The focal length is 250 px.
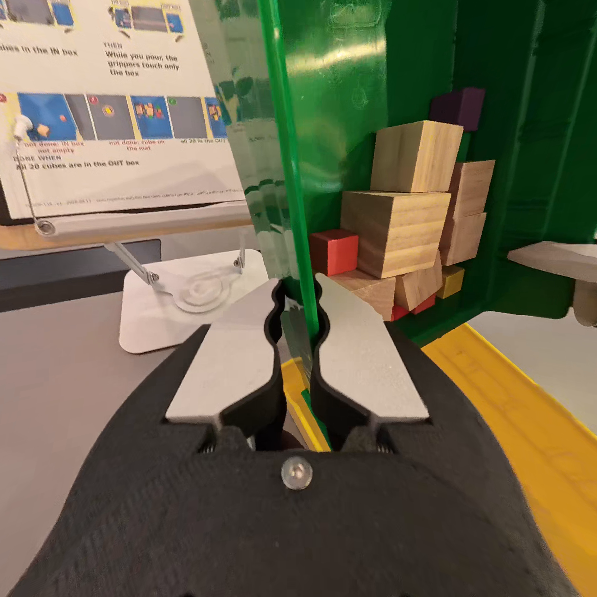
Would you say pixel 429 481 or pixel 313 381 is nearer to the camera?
pixel 429 481

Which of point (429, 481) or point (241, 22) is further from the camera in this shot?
point (241, 22)

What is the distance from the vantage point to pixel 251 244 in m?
0.482

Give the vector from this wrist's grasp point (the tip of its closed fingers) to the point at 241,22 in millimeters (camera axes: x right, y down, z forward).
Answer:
(-17, -71, -69)

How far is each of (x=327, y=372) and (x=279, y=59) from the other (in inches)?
3.41

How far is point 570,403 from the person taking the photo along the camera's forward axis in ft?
1.106

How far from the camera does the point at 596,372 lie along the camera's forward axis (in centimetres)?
36.9

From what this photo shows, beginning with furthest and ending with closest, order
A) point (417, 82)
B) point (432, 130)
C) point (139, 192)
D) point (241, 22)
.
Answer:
point (139, 192) → point (417, 82) → point (432, 130) → point (241, 22)

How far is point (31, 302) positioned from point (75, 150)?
0.279m

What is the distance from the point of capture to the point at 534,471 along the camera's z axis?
25.5 centimetres

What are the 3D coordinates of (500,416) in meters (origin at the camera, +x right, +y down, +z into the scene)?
(0.221, 0.130, 0.275)

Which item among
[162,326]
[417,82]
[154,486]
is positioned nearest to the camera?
[154,486]

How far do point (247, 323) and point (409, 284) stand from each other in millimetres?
132

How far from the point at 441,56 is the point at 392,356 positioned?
225mm

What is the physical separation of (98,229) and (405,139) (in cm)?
25.2

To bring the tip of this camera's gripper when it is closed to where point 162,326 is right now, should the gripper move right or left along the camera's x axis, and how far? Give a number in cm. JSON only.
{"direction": "left", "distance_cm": 19.4}

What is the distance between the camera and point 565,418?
0.226m

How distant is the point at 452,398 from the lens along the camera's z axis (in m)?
0.067

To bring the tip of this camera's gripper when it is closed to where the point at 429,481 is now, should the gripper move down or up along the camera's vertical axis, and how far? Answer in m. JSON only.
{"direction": "down", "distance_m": 0.045}

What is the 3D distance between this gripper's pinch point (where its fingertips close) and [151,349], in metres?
0.285

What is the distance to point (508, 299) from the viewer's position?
211 millimetres

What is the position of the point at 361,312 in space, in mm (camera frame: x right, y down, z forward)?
(25, 5, 99)

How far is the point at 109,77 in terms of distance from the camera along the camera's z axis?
0.223 m

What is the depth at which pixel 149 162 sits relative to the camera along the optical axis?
239 mm

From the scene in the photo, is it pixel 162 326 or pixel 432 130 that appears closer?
pixel 432 130

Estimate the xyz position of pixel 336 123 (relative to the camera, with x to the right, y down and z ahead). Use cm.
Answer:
(2.4, -10.9, 15.6)

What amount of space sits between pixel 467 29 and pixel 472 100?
5.0 centimetres
